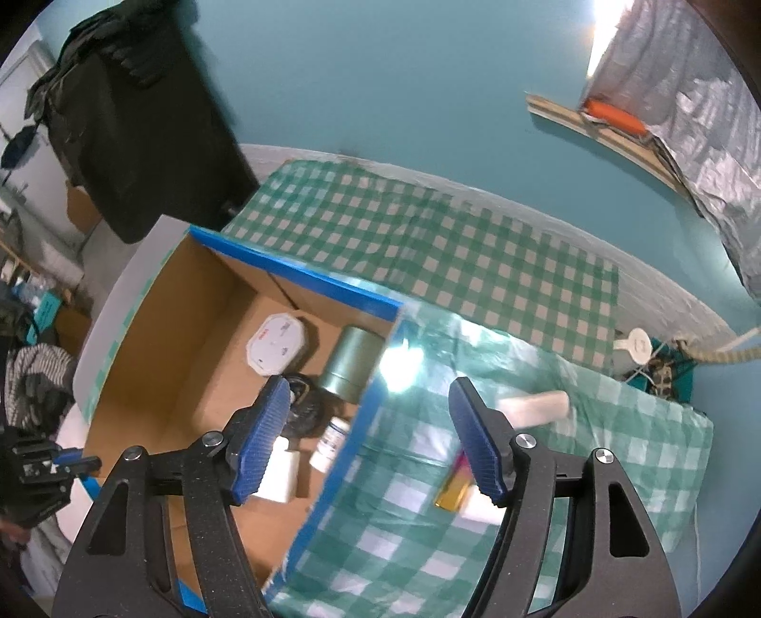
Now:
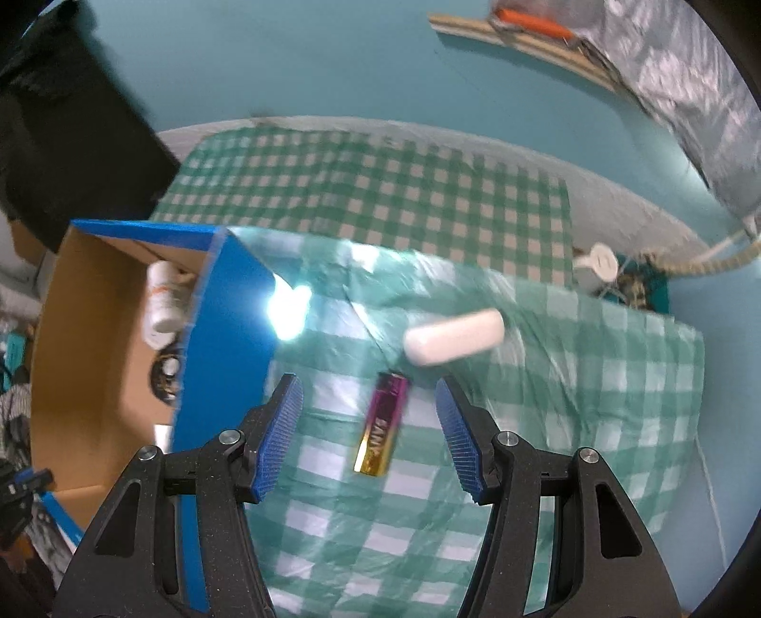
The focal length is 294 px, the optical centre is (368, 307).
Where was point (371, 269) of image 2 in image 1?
[475, 344]
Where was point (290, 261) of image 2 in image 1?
[408, 324]
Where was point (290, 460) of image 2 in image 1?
[376, 492]
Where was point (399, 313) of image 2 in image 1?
[491, 384]
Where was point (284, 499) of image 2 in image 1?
[361, 524]
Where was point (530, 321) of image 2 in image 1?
[584, 402]
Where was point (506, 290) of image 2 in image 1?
[571, 376]
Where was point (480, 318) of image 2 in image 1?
[551, 398]
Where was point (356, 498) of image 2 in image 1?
[427, 528]
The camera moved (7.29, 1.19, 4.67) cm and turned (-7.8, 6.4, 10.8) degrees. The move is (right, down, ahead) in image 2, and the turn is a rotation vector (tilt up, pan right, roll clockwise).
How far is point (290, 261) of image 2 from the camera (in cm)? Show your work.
Same point in image 1: (408, 324)
Lens distortion: small
Corrected for the turn = (408, 324) rotated by (7.8, -6.4, -10.8) degrees = (374, 279)
Shift in x = 374 - 290 = 84 px
Pixels from centre = 374 - 368 = 6 px
Depth = (focal length · move right - pixels from centre · move ahead) / shift = (294 · 7.29 - 6 · 4.67) / 84 = (2143.26 - 28.02) / 84 = 2115.24 / 84 = 25.2 cm
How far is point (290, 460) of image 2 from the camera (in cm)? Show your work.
Same point in image 1: (376, 492)
Lens distortion: too large to triangulate
Depth ≈ 20.6 cm
